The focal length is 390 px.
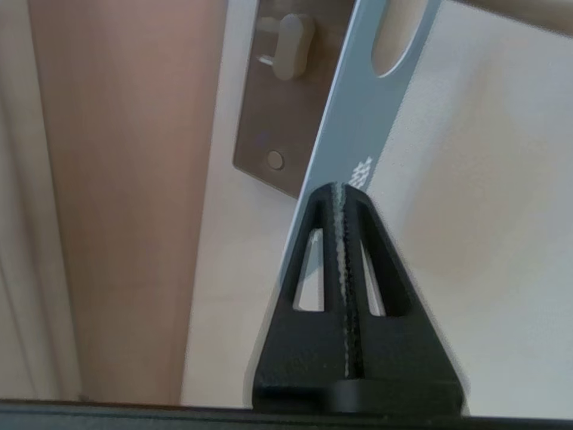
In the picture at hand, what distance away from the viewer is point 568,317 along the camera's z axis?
221mm

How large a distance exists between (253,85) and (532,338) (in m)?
0.237

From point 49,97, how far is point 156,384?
44.5cm

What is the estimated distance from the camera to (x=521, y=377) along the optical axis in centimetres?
25.2

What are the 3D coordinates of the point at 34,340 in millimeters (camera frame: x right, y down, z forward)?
(-393, 197, 612)

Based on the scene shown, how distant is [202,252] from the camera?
0.363 metres

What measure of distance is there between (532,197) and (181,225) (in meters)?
0.328

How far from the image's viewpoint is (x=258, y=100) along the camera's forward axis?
0.243 meters

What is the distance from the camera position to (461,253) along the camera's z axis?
0.238m

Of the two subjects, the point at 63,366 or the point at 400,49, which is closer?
the point at 400,49

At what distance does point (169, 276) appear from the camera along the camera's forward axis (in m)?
0.472

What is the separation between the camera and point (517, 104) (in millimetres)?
190

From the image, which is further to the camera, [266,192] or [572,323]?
[266,192]

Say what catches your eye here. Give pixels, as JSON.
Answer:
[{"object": "sign", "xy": [356, 114]}]

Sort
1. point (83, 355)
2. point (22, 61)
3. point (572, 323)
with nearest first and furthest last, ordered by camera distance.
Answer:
point (572, 323), point (22, 61), point (83, 355)

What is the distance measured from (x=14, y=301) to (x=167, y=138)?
36.1cm

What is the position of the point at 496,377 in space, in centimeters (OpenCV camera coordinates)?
(14.6, 11.3, 26.1)

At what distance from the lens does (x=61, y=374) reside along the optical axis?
732 millimetres
